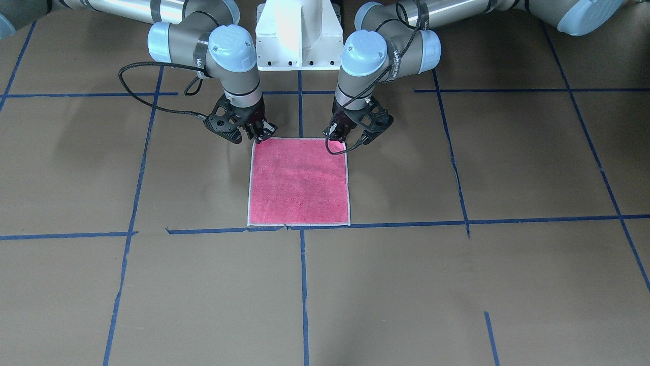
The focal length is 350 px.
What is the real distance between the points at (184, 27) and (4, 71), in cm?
72.2
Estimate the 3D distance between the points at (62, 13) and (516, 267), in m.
1.46
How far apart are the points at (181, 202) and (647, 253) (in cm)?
112.3
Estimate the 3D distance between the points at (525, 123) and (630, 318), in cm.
52.3
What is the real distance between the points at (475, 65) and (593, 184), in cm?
45.9
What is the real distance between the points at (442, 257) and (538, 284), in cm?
22.6
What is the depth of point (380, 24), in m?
0.71
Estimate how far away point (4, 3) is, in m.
0.64
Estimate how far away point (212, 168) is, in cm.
88.9
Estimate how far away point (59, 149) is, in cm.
88.8
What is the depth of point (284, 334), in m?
0.74
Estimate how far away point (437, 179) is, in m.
0.90
